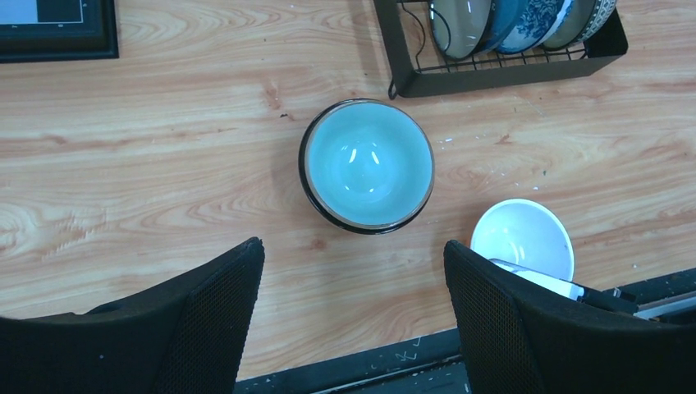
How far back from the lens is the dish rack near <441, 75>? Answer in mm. 353 mm
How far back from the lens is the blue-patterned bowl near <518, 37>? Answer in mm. 398 mm
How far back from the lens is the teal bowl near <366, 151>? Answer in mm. 358 mm
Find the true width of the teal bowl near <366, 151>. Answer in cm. 12.5 cm
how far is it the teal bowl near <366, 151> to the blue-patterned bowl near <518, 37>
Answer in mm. 224 mm
